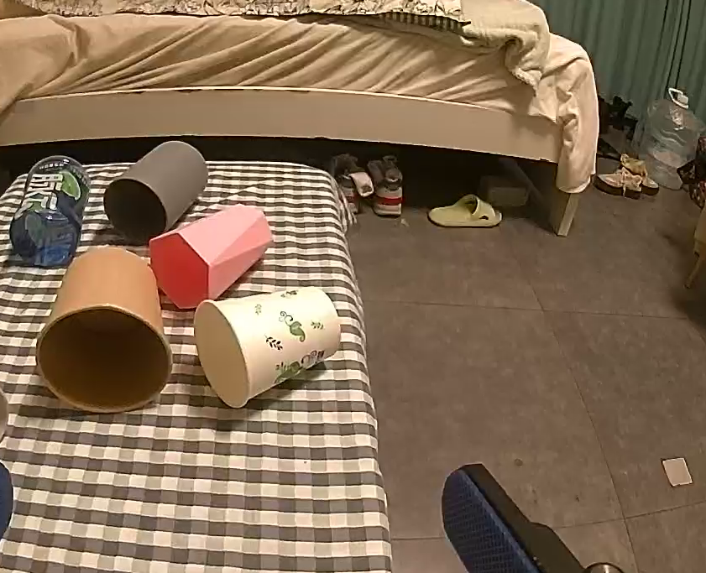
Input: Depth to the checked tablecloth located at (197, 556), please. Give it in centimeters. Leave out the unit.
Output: 24.3
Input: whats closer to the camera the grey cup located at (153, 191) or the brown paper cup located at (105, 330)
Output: brown paper cup
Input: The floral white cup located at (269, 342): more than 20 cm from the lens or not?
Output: Yes.
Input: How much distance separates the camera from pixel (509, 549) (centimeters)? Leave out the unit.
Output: 8.3
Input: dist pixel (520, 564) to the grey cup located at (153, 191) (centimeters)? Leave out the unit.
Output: 44.7
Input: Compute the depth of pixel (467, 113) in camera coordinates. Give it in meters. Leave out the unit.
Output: 1.328
